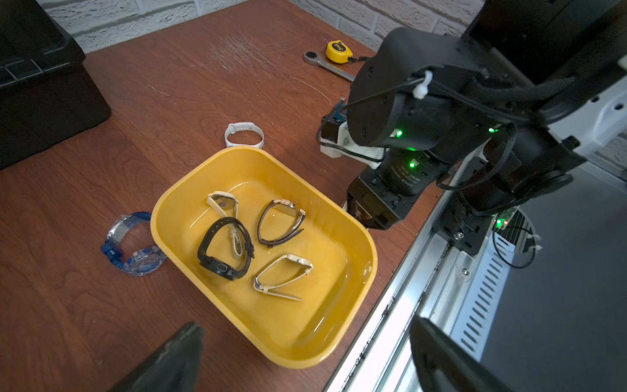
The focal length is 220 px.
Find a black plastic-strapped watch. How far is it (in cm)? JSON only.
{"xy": [216, 266], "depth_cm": 26.8}
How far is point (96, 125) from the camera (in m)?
0.361
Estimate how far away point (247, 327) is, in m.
0.211
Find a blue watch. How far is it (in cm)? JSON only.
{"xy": [147, 259], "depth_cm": 25.4}
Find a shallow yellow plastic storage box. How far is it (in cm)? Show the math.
Location: (295, 331)
Edges: (193, 170), (348, 325)
Span in the image = √((348 − 193)² + (325 − 170)²) = 219 px
Real span ≈ 24.0 cm
Distance = focal length × real span ÷ span in the image = 220 × 24.0 ÷ 219 = 24.1 cm
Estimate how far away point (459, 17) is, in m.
0.479
